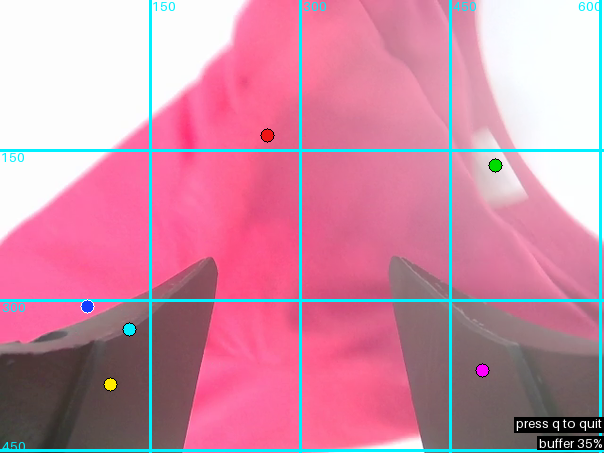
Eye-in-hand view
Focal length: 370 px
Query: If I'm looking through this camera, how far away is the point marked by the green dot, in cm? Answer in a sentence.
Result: The scene depth at the point marked by the green dot is 16 centimetres.
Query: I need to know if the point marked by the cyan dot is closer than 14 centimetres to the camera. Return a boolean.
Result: True
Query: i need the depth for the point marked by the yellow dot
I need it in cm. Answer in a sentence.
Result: The distance between the lens and the point marked by the yellow dot is 7 centimetres.
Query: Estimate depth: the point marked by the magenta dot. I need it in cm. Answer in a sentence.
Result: The point marked by the magenta dot is at a depth of 7 centimetres.
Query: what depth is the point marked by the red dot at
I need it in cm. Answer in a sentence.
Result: In camera coordinates, the point marked by the red dot has a depth of 17 centimetres.
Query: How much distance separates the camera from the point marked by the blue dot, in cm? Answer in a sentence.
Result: Relative to the camera, the point marked by the blue dot sits at a depth of 24 centimetres.
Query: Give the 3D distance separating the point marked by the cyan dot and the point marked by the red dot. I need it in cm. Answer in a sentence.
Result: The distance from the point marked by the cyan dot to the point marked by the red dot is 11 centimetres.
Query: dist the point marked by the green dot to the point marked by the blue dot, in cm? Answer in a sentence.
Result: As the crow flies, the point marked by the green dot to the point marked by the blue dot is 26 centimetres.
